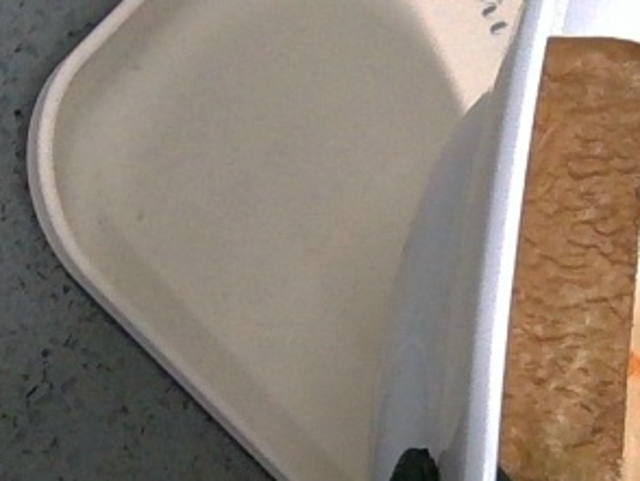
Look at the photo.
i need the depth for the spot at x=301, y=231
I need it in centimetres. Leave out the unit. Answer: 25.3
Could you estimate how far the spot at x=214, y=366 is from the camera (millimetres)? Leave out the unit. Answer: 216
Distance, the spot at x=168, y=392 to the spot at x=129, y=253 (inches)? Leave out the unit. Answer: 1.4
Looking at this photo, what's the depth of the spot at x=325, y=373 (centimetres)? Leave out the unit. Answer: 25.2
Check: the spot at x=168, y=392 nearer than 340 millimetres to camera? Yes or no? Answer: Yes
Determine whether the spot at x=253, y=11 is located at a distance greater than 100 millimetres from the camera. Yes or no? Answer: Yes
